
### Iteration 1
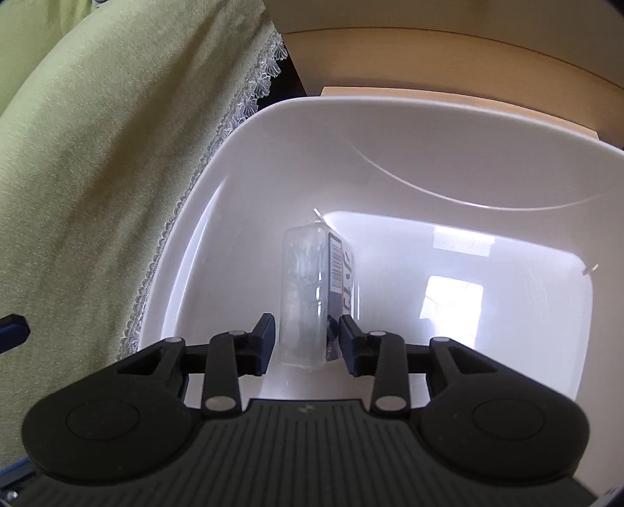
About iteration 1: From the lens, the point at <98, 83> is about 0.189m away.
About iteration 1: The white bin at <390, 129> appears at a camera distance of 0.133m.

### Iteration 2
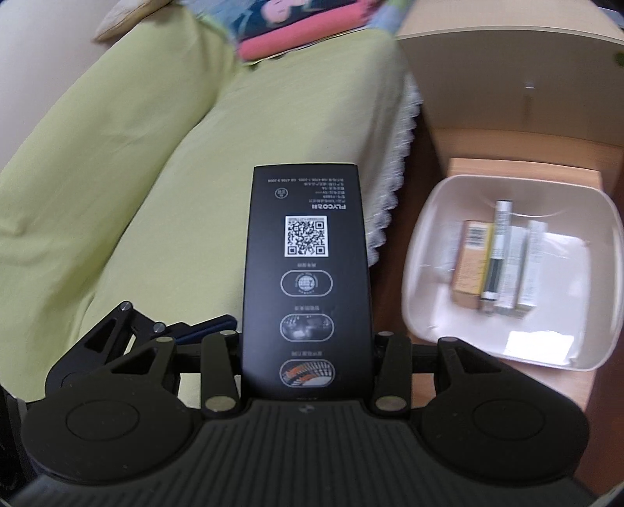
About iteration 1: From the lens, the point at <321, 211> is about 0.213m away.
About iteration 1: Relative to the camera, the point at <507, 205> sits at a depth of 0.148m.
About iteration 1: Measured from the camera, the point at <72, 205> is 0.203m away.
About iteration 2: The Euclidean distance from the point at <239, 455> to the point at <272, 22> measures 1.090m.
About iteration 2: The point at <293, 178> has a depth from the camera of 0.113m.
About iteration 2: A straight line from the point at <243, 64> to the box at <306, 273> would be 1.153m long.
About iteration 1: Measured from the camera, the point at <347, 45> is 0.227m away.
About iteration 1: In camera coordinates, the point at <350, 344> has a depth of 0.103m.
